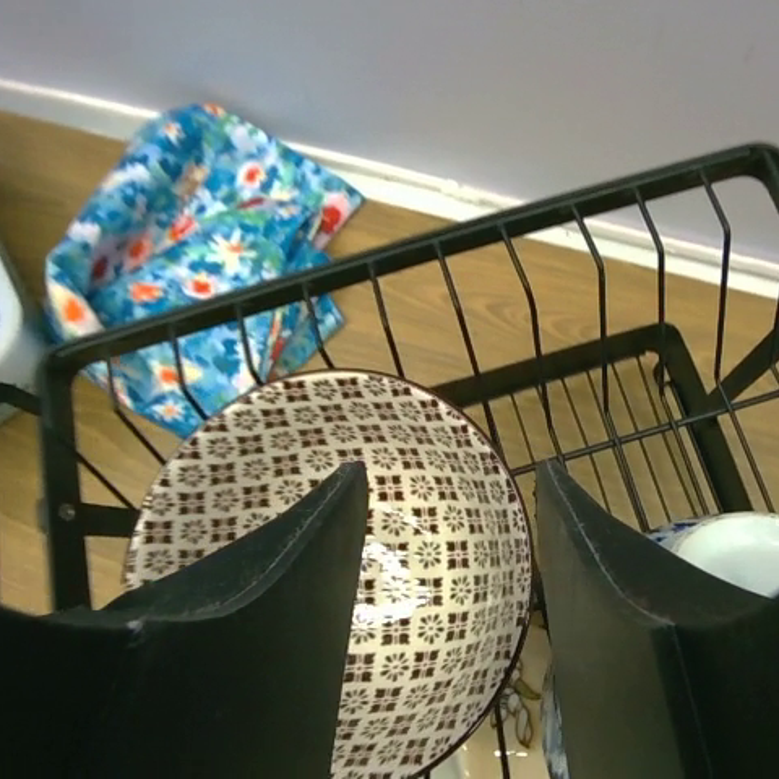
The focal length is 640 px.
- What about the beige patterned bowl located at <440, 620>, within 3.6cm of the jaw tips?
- no
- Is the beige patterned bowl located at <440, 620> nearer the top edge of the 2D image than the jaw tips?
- no
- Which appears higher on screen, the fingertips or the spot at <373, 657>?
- the fingertips
